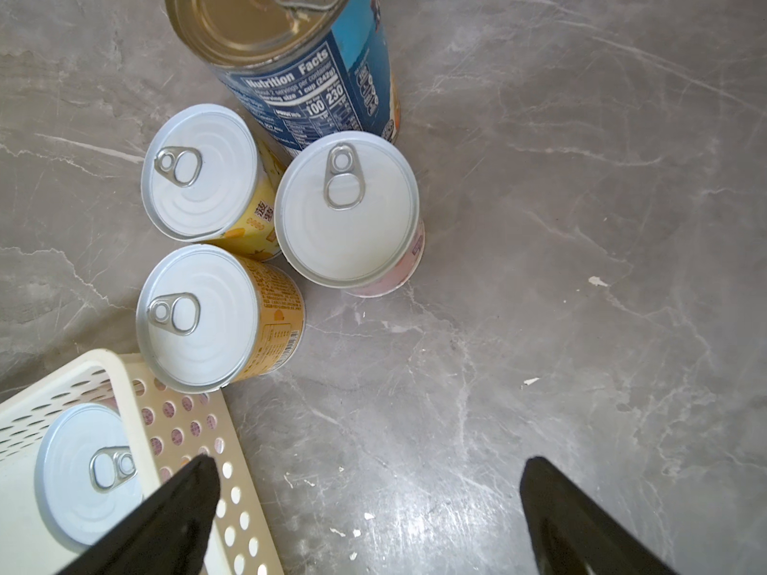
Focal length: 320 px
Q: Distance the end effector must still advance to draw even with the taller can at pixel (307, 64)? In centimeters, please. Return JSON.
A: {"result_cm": 9.0}
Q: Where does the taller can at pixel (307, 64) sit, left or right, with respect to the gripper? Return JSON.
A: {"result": "left"}
